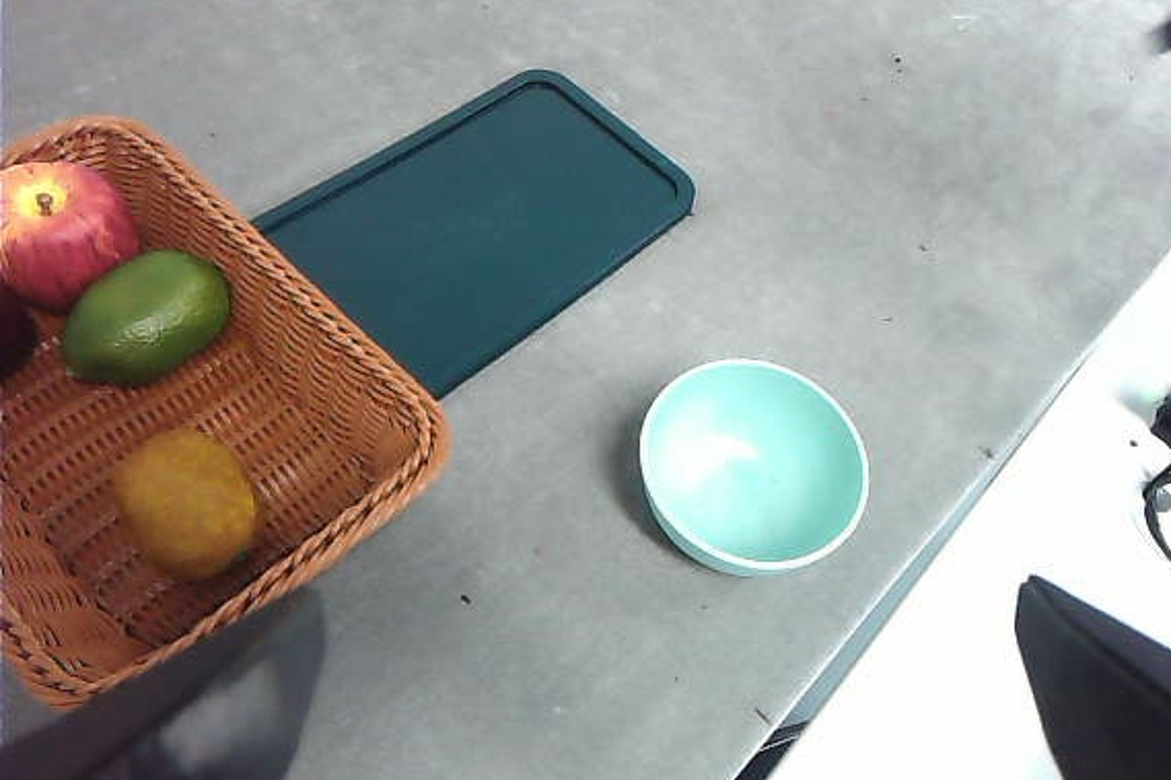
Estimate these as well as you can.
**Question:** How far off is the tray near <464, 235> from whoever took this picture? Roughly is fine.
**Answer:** approximately 58 centimeters

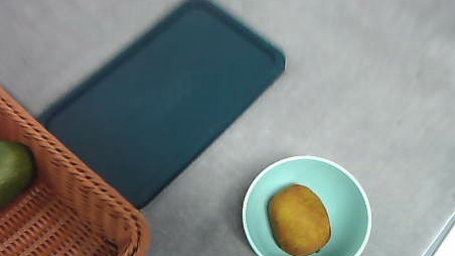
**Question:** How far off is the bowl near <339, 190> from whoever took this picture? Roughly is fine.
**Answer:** approximately 46 centimeters

